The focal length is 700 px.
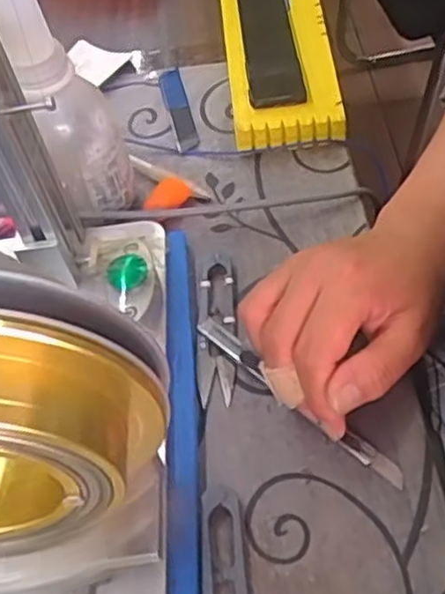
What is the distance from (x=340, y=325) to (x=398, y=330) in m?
0.033

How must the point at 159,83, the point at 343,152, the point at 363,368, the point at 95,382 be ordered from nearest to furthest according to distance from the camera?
the point at 95,382 → the point at 363,368 → the point at 343,152 → the point at 159,83

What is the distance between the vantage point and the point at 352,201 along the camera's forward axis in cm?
46.5

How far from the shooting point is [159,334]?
394 mm

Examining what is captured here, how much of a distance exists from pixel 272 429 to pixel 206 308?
0.088 meters

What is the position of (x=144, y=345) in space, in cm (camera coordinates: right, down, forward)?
(-2.5, 1.6, 23.5)

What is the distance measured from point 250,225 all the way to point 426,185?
12.2 cm

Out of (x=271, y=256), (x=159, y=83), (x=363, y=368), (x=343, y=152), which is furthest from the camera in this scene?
(x=159, y=83)

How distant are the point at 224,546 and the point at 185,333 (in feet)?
0.393

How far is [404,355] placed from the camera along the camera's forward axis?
343 millimetres

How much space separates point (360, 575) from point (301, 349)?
0.107 m

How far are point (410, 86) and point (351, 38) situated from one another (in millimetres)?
173

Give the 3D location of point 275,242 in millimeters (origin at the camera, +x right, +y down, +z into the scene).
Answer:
(35, -36, 456)

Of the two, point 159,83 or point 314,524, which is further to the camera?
point 159,83

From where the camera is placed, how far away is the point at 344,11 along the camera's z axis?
56.29 inches

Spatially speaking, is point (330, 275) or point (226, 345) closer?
point (330, 275)

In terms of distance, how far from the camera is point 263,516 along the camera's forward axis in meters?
0.356

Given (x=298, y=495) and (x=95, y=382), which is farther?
(x=298, y=495)

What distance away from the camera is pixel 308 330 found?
33.9cm

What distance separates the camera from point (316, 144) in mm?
498

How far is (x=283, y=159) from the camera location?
0.499 meters

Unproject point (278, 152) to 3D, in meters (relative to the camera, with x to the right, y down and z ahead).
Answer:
(0.041, -0.106, 0.501)

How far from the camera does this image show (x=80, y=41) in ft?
1.925
